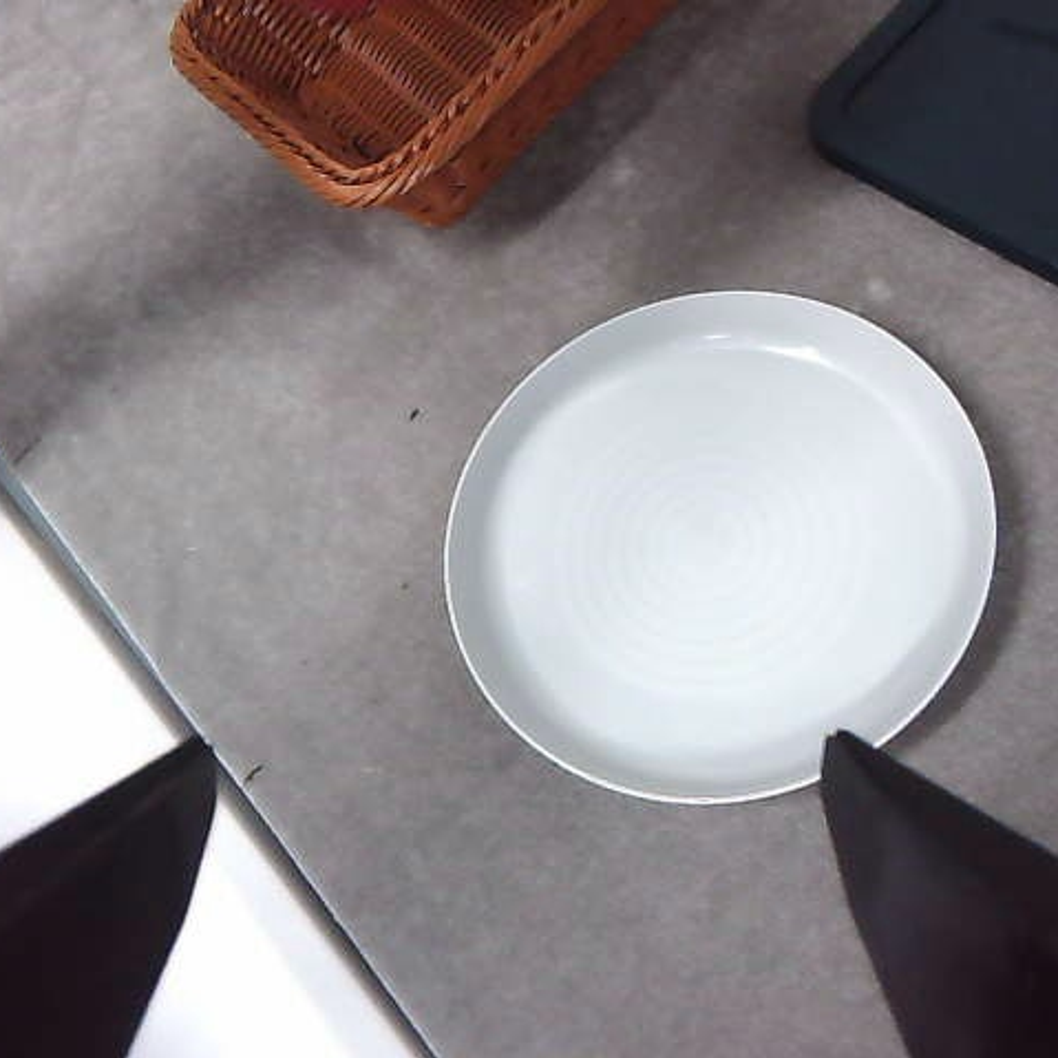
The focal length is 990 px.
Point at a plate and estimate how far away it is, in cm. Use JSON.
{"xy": [718, 546], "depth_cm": 34.9}
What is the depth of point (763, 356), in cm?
36.6
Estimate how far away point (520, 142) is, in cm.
44.2
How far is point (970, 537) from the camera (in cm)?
31.1
